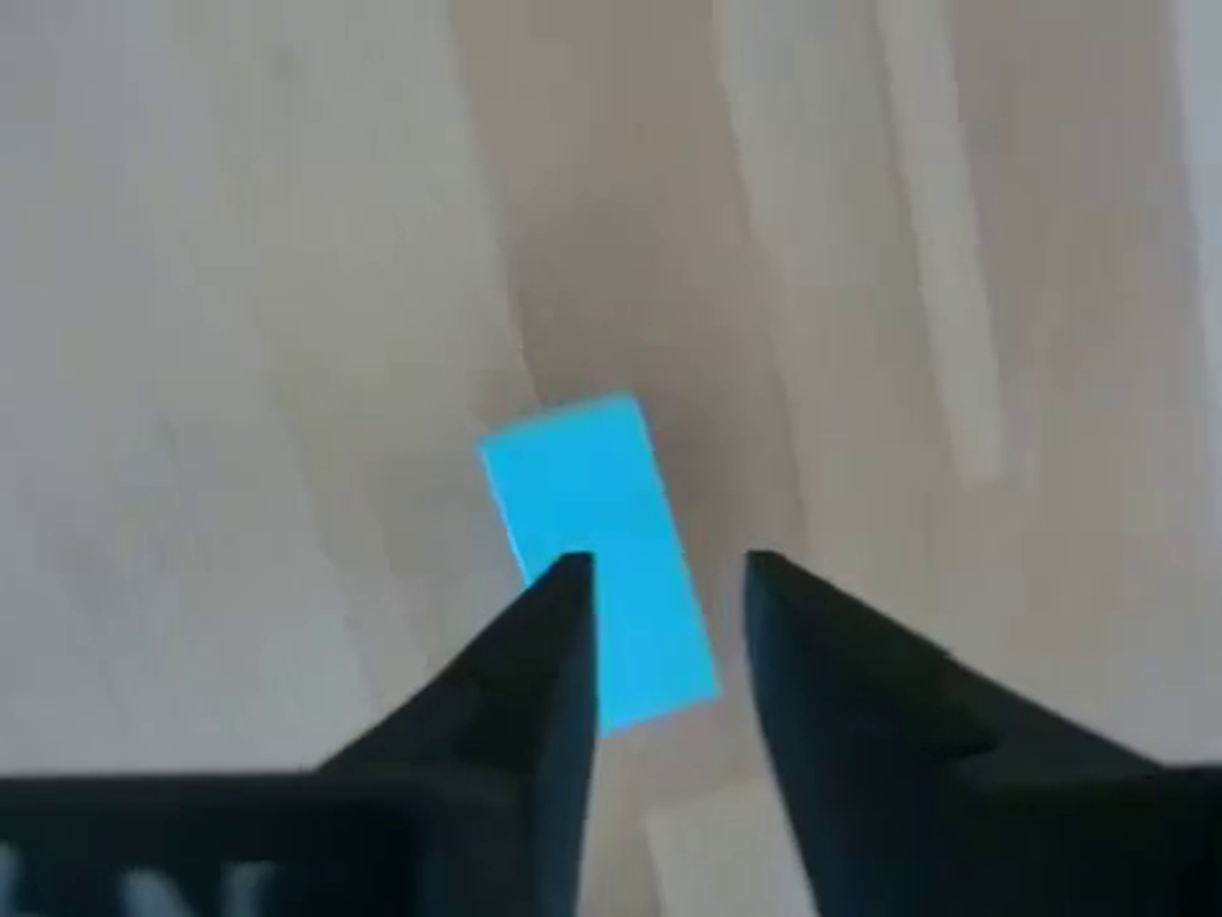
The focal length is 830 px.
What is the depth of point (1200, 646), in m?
0.173
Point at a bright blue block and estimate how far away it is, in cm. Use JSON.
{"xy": [575, 477], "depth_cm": 13.4}
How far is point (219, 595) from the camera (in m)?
0.155
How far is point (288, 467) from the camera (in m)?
0.152
